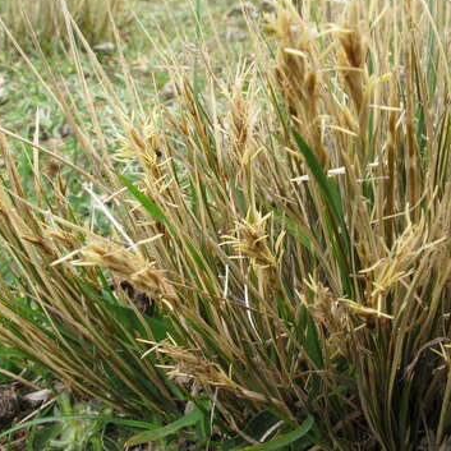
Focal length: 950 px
Question: which one is more distant the spikelet at column 129, row 270 or the green grass blade at column 166, row 428
Answer: green grass blade

Question: Could you estimate how far the point at column 274, row 380 is from the camera? I need it in cm.
Answer: 34

Question: how far apart the green grass blade at column 166, row 428 and the blade of grass with pointed tip at column 332, row 214
I need it in cm.
Answer: 11

Question: Please tell me the depth of the blade of grass with pointed tip at column 332, row 214 as seen from the camera. I need it in cm.
Answer: 30

Question: From the camera's point of view, which is nearer: the point at column 125, row 326 or the point at column 382, row 369?
Answer: point at column 382, row 369

Question: Depth reading at the point at column 73, row 291? I need it in cm.
Answer: 38

